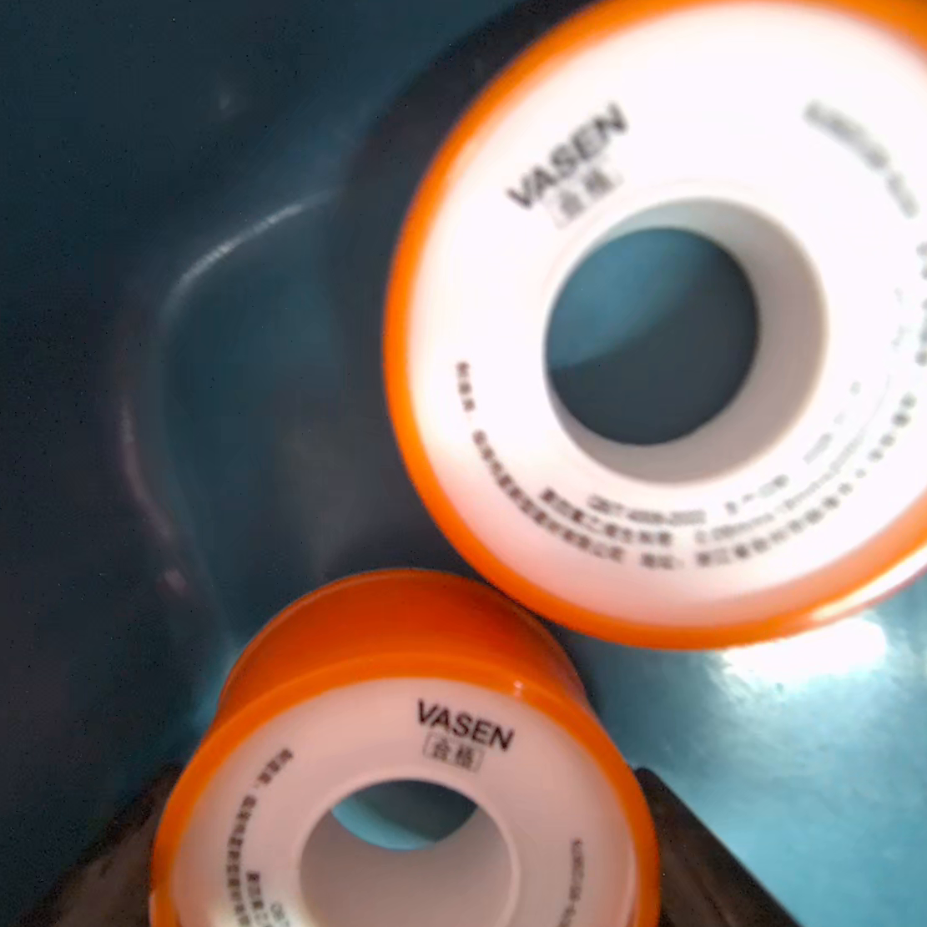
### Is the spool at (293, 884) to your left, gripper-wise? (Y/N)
Y.

